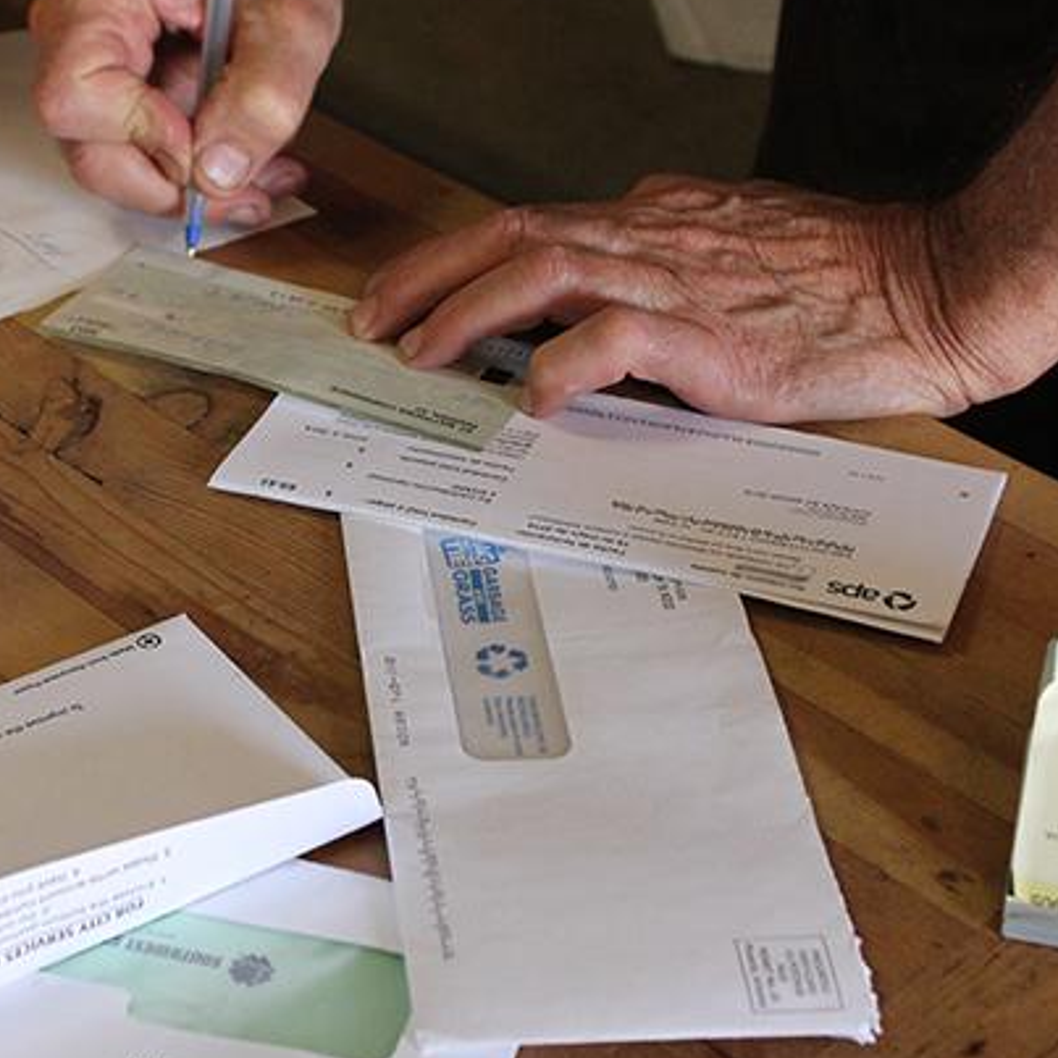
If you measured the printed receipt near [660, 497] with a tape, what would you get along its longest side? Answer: roughly 21.6 centimetres
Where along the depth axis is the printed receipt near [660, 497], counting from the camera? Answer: roughly 92.0 centimetres
